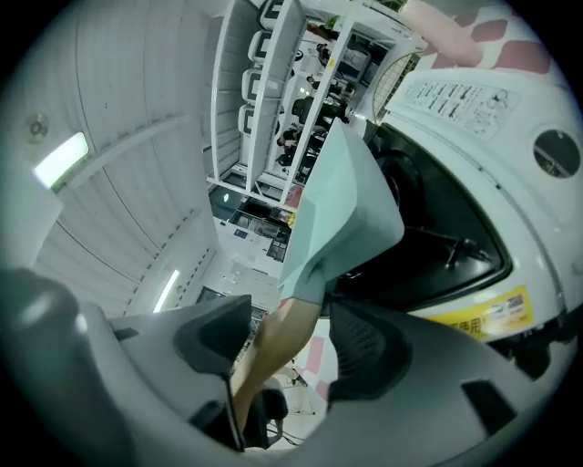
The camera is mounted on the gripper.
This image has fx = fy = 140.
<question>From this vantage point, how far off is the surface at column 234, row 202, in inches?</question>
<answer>Roughly 231.4 in from the viewpoint.</answer>
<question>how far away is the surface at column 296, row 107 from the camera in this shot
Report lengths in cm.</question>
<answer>167.3 cm or so.</answer>
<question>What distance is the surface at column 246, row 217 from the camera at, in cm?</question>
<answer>I'd say 550.8 cm.</answer>
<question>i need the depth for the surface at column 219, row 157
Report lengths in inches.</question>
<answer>Close to 52.6 in.</answer>
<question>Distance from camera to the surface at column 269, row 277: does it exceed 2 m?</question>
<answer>yes</answer>
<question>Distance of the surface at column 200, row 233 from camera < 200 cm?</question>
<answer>no</answer>
